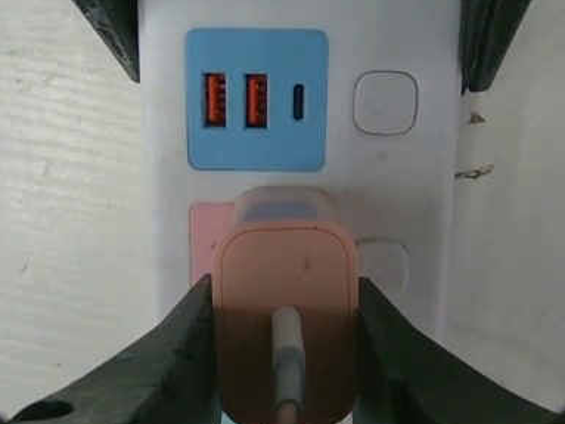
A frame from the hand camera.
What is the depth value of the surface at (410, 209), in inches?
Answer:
The depth is 6.0 inches.
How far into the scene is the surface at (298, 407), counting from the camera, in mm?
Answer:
About 107 millimetres.
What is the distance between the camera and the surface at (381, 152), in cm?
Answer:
Around 15.0 centimetres.
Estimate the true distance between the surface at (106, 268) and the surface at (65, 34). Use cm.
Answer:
It comes to 6.8 centimetres.
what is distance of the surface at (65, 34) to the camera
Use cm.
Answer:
I'd say 17.7 centimetres.
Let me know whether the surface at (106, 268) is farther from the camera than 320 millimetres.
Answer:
No
